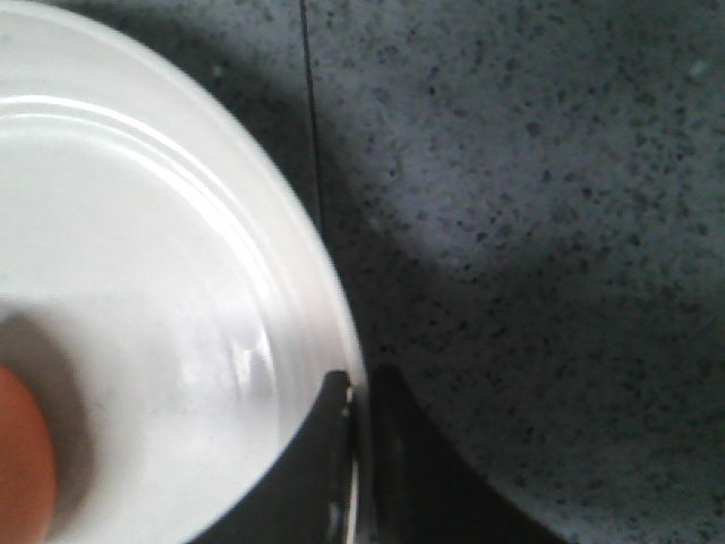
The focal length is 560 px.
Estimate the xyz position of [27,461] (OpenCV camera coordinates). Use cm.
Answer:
(-8.5, 5.2, 14.5)

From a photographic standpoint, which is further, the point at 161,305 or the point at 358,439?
the point at 161,305

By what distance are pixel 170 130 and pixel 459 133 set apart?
0.070 meters

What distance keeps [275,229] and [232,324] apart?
0.029 metres

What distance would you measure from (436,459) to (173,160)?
9.9 cm

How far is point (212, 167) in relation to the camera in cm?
13.6

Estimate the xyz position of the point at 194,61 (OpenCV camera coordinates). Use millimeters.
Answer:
(-44, -52, 148)

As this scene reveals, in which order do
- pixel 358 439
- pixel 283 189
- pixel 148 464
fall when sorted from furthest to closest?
pixel 148 464 > pixel 283 189 > pixel 358 439

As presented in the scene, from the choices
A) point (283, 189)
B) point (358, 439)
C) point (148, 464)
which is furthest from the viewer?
point (148, 464)

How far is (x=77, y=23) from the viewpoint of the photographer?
0.403 feet

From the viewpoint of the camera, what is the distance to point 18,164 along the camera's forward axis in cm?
15.1

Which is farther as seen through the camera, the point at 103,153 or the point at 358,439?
the point at 103,153

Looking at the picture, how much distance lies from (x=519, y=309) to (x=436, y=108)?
54 mm

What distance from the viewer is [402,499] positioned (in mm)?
72

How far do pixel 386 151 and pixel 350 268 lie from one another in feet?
0.102

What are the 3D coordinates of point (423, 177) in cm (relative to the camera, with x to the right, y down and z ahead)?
(1.6, -2.0, 14.0)

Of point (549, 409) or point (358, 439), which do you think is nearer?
point (358, 439)

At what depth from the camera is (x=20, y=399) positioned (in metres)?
0.152

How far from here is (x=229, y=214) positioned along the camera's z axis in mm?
140

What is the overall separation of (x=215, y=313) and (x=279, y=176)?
0.134 feet

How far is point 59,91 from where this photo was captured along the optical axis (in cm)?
14.2

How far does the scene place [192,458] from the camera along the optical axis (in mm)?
149

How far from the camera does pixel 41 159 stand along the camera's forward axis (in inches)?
5.90
